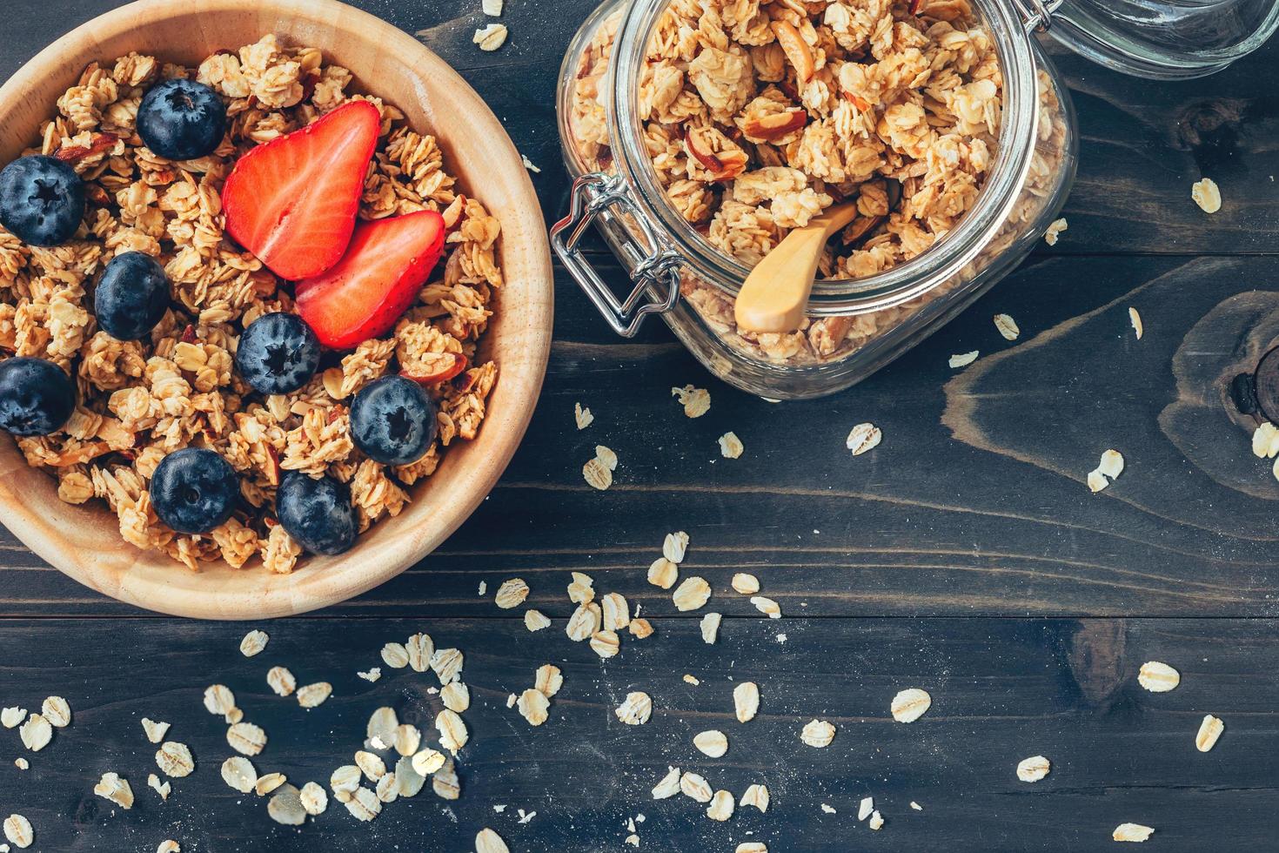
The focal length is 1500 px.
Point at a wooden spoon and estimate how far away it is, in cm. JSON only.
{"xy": [788, 275], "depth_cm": 26.6}
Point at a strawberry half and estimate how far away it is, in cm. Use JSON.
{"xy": [304, 192], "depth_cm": 27.9}
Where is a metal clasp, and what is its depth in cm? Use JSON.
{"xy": [634, 255], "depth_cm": 29.0}
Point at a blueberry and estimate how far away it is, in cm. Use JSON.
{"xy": [193, 490], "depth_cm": 27.2}
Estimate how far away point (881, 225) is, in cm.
29.0
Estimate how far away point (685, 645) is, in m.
0.337
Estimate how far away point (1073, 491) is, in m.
0.340
